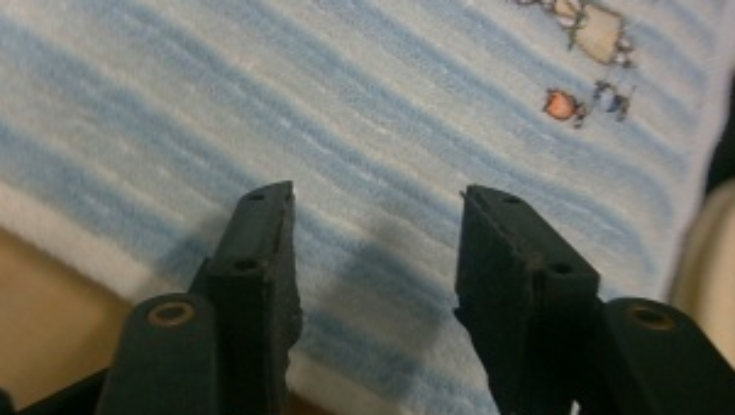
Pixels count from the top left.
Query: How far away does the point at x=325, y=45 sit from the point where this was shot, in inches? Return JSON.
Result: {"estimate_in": 4.6}
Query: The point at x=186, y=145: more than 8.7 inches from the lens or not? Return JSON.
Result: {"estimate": false}
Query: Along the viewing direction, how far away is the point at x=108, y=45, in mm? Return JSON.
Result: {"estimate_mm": 114}
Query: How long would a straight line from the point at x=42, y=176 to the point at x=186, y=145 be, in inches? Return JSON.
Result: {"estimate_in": 1.2}
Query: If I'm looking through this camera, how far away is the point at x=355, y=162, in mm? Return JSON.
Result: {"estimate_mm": 112}
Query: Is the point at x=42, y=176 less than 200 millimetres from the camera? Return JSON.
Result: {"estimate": true}
